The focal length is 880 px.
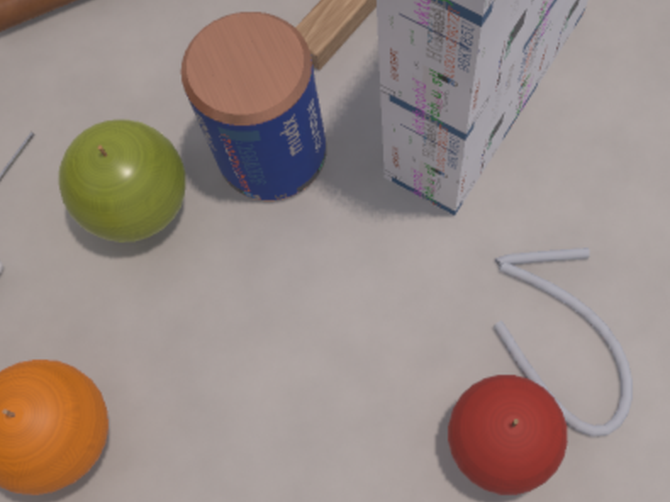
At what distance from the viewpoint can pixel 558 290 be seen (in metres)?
0.541

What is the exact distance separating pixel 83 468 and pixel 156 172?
17.6 centimetres

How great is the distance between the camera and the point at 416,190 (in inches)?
22.50

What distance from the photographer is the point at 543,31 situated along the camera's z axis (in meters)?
0.514

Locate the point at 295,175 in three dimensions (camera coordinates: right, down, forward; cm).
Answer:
(-2.4, -4.8, 55.8)

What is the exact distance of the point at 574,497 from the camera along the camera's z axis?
0.503 m

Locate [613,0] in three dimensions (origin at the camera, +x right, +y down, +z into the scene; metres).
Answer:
(0.200, -0.180, 0.622)

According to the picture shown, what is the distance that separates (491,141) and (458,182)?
1.74 inches

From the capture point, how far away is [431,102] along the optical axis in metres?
0.459

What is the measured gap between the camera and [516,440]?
45.8cm

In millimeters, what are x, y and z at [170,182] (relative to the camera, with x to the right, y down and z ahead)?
(-100, -42, 539)

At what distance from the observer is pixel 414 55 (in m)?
0.429

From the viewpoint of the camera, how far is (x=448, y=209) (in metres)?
0.567

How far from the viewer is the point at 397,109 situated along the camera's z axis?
489 mm

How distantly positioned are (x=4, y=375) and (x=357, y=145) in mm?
263
